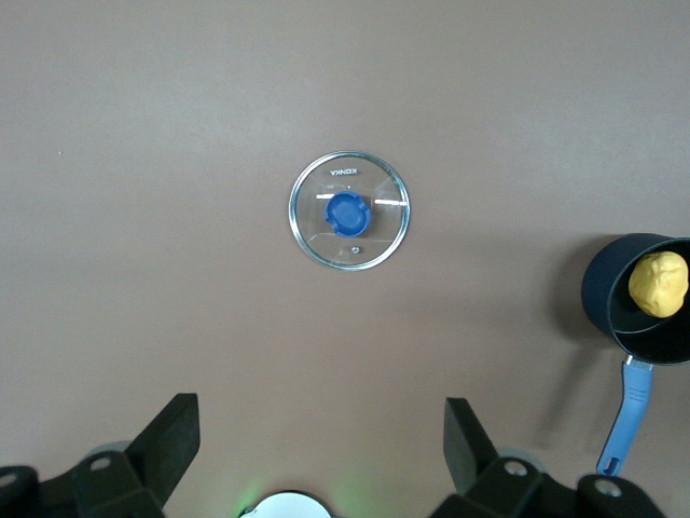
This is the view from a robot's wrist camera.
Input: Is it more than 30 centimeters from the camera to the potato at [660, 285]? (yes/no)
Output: yes
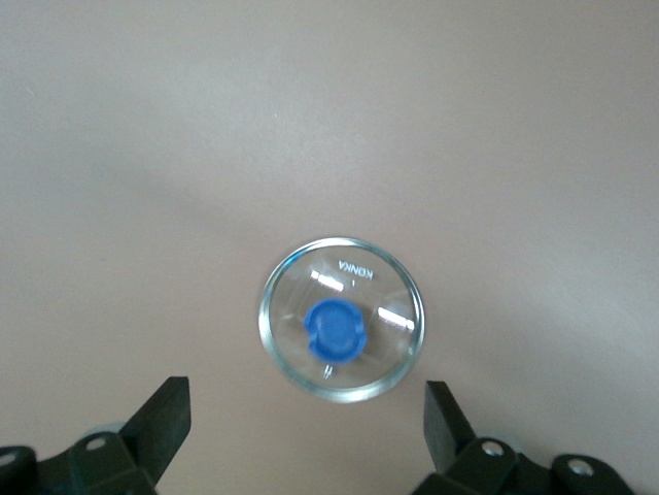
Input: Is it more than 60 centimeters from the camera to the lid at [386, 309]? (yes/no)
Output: no
